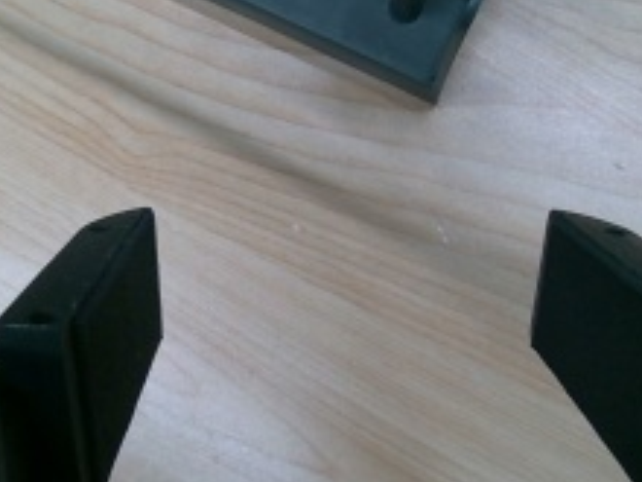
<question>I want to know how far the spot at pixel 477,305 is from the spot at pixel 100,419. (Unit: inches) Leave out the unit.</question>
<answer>5.5</answer>
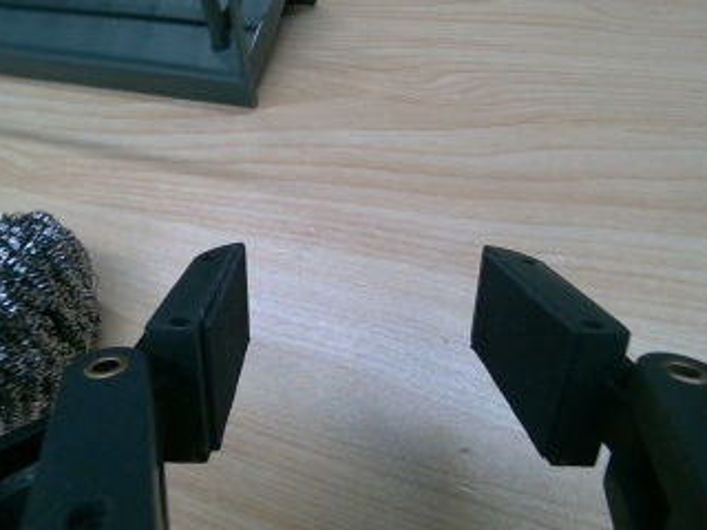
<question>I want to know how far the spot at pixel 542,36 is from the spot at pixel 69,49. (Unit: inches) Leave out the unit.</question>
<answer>8.9</answer>
